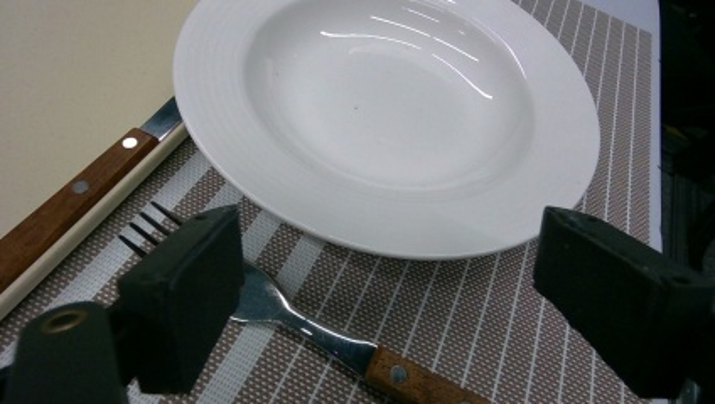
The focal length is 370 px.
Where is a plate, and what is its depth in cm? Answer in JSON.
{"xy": [390, 115], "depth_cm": 20.2}
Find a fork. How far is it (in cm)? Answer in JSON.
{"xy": [395, 374], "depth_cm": 13.3}
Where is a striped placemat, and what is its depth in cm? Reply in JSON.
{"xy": [457, 313], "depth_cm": 15.8}
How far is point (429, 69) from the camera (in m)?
0.224
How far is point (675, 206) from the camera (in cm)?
104.3
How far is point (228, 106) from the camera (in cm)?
15.8
